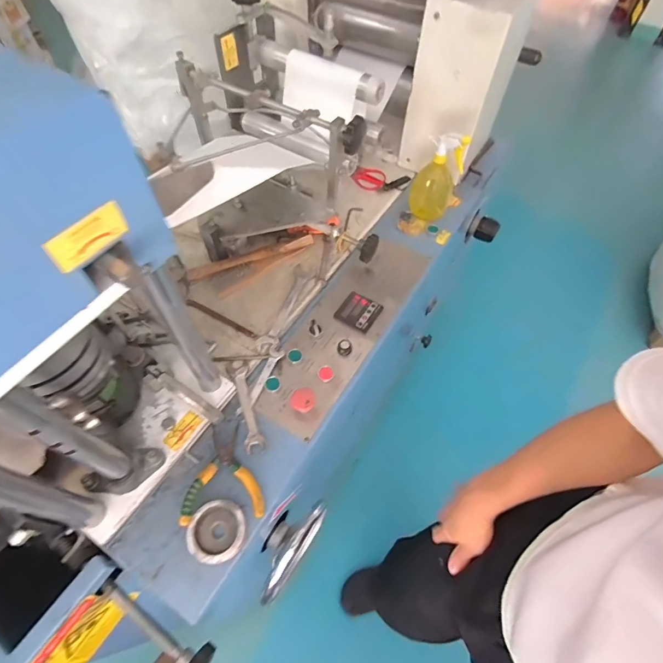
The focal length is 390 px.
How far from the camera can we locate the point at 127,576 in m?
0.54

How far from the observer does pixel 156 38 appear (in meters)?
1.72

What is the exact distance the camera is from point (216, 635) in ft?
3.37

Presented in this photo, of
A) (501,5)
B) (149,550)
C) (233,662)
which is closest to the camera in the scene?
(149,550)

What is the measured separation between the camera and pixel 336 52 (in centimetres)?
100.8

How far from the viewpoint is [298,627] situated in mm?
1074

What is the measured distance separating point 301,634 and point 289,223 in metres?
1.08

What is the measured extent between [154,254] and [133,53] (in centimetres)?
194.8

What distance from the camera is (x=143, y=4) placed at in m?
1.61

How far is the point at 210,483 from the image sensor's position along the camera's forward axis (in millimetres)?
588

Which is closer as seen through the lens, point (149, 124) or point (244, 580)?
point (244, 580)

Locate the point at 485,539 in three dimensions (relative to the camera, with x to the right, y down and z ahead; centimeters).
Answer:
(19.6, 26.4, 49.9)

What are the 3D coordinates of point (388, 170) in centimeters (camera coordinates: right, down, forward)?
(15.4, -43.4, 105.2)

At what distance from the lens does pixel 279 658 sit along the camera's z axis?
3.437 feet

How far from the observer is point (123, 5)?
160.8cm

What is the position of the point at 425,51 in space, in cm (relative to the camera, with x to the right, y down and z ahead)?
(19.4, -57.9, 80.8)

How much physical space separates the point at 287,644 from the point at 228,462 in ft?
2.58

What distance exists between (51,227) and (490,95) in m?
1.08

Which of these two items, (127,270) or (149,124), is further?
(149,124)

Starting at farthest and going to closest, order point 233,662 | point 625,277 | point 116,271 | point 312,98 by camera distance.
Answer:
point 625,277 > point 233,662 > point 312,98 > point 116,271

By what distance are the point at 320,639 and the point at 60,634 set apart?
2.607 ft

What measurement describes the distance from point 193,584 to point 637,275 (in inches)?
77.53

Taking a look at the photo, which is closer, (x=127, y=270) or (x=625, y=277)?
(x=127, y=270)
